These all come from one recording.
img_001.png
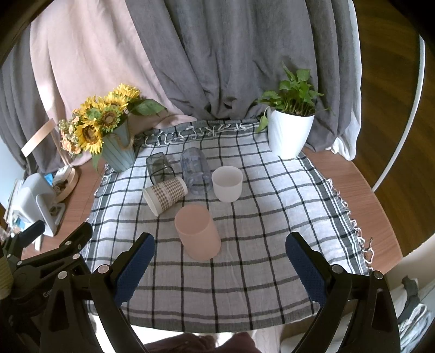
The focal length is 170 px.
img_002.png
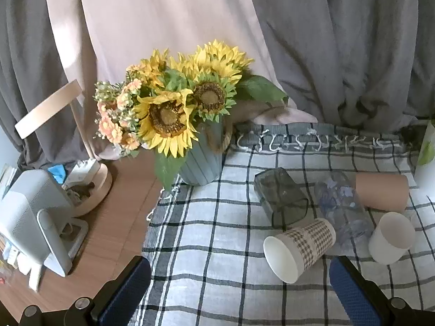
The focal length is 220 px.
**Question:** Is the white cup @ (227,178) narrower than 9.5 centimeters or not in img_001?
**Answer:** yep

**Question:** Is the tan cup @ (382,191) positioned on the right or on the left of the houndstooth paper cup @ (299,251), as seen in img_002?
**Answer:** right

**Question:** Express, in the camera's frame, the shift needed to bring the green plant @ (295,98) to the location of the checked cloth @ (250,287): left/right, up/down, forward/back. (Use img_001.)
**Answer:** left: 15.0 centimeters / down: 41.6 centimeters / back: 11.6 centimeters

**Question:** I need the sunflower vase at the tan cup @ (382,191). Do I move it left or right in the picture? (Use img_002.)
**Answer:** right

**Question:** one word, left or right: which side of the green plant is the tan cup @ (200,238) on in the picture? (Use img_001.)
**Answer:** left

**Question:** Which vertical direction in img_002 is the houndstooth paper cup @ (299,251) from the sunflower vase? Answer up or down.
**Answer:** down

